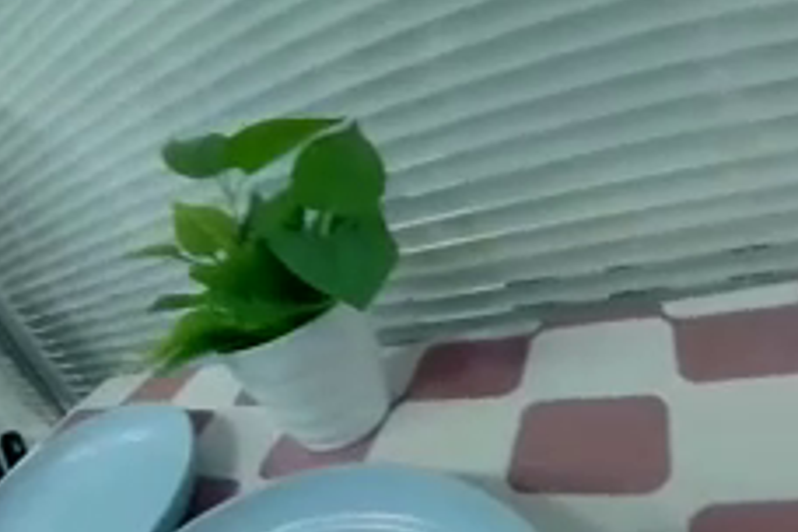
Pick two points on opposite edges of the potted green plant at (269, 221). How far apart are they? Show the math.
Actual span: about 17.2 cm
Edge pixels: (269, 120), (269, 407)
Span in pixels = 407 - 120 = 287 px
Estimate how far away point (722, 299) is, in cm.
30.6
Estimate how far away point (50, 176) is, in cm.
52.7
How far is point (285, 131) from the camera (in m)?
0.30
